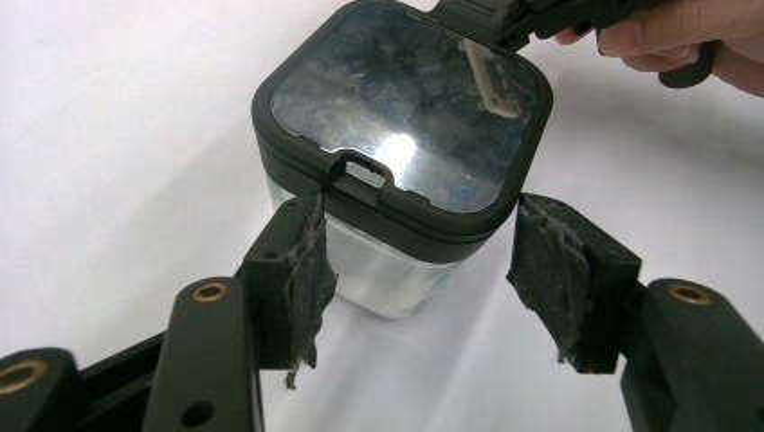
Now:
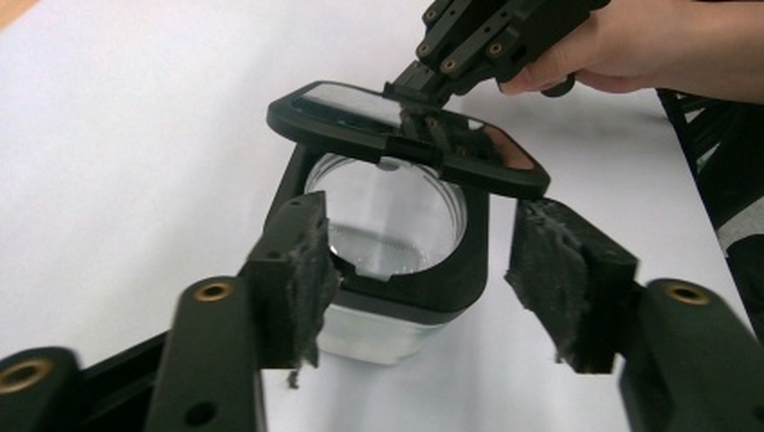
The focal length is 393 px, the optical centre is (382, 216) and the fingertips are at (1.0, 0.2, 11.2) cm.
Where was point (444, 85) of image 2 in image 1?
[524, 17]
